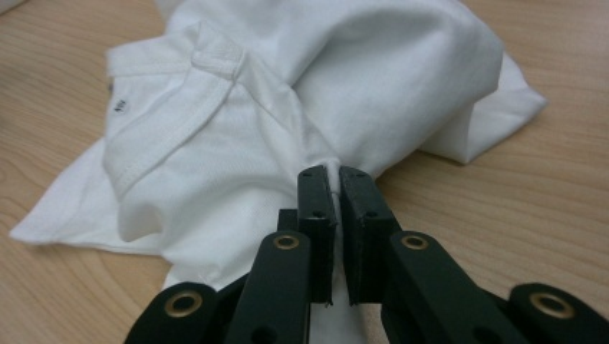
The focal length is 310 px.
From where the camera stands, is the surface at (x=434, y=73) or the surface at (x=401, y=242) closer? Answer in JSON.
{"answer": "surface at (x=401, y=242)"}
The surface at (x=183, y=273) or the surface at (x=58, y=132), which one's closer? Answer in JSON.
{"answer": "surface at (x=183, y=273)"}
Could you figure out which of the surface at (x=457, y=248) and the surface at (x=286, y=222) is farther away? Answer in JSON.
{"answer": "surface at (x=457, y=248)"}
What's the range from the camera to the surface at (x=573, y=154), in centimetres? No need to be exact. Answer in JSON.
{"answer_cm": 14}
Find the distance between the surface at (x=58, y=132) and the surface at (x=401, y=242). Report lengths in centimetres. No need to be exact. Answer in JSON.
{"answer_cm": 21}
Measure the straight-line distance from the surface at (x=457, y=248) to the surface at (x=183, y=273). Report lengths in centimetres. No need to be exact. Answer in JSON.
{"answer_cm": 10}
